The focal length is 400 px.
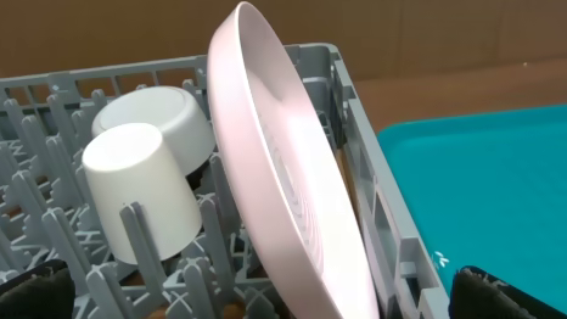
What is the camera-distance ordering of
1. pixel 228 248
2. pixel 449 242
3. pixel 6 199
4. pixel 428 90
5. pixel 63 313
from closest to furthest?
pixel 63 313 < pixel 228 248 < pixel 449 242 < pixel 6 199 < pixel 428 90

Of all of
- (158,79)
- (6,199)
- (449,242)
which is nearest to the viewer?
(449,242)

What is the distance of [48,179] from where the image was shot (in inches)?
16.84

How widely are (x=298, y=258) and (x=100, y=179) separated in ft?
0.53

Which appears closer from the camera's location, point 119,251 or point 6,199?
point 119,251

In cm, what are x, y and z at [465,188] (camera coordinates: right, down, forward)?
(16.9, 2.6, 37.6)

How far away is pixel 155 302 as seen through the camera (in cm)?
28.4

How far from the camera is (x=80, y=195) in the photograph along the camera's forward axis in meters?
0.39

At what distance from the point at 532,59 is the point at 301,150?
0.48 metres

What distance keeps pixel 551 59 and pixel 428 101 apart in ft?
0.76

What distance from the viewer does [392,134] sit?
44.9 centimetres

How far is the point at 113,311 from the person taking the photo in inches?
8.42

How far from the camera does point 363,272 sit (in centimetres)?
24.6

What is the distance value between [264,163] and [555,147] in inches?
15.28

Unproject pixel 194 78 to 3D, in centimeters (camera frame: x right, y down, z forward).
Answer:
(-11.4, -10.3, 49.3)

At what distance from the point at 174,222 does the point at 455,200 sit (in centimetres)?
24.6

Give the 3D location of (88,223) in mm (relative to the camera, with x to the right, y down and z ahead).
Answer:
(-181, 59, 359)

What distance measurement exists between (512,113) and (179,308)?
40.7cm

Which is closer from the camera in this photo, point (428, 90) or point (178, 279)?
point (178, 279)

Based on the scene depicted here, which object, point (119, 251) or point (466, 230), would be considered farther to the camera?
point (466, 230)

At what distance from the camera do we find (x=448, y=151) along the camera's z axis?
42.8 centimetres

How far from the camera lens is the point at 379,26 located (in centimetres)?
56.0

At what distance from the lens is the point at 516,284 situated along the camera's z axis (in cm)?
28.5
